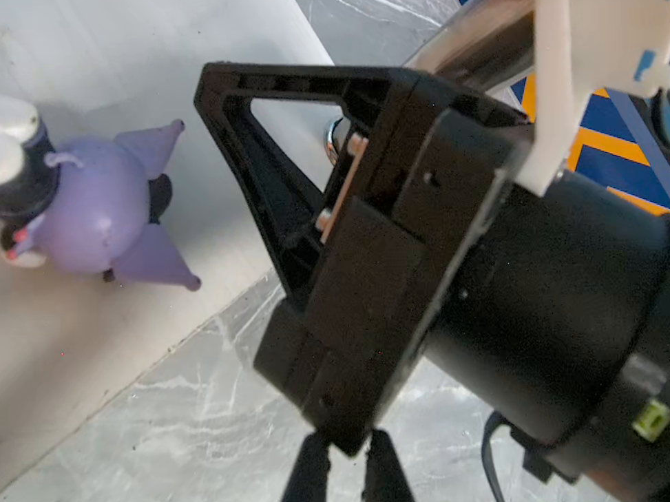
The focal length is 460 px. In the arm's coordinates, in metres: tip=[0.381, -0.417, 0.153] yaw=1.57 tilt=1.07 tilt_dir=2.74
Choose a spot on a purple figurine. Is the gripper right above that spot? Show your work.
Purple figurine: pixel (80, 198)
Spot straight below the gripper: (161, 449)
Offset right in the picture ≈ -0.057 m
Offset up in the picture ≈ 0.053 m
Picture right, in the arm's axes = (cos(yaw), sin(yaw)) = (cos(1.57), sin(1.57)) = (0.001, 1.000)
Picture up, in the arm's axes = (-sin(yaw), cos(yaw)) = (-1.000, 0.001)
Move = offset right × picture right + offset up × picture up = -0.057 × (0.001, 1.000) + 0.053 × (-1.000, 0.001) = (-0.053, -0.057) m
New position = tip + move = (0.381, -0.417) + (-0.053, -0.057) = (0.328, -0.474) m
Distance to move = √((-0.053)² + (-0.057)²) = 0.078 m
Lined up (within 0.02 m)? 0.078 ≥ 0.02, so no
